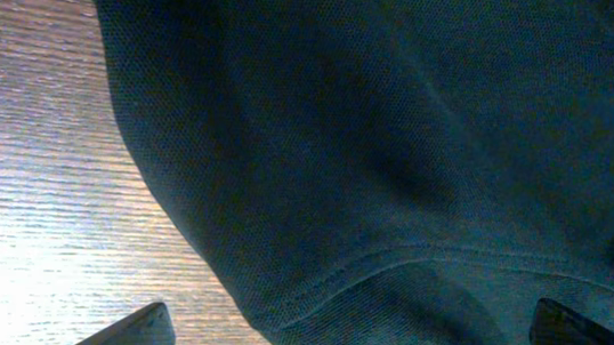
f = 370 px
the fabric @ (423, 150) sideways correction: Right: 24 mm.
the fabric depth along approach from the jaw tips: 48 mm.
